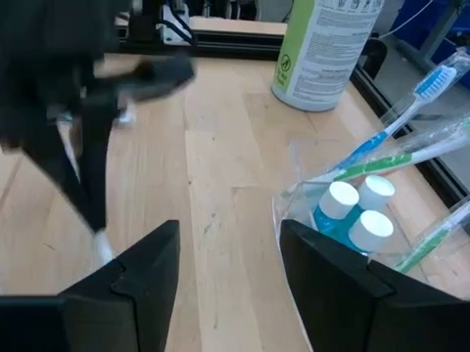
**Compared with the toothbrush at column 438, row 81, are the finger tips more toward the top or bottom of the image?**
Bottom.

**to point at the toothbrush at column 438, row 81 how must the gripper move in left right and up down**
0.172 m to the right, then 0.040 m up.

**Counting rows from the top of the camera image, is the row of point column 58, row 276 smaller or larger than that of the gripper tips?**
Larger.

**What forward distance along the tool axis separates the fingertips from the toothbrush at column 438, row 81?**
About 0.156 m.

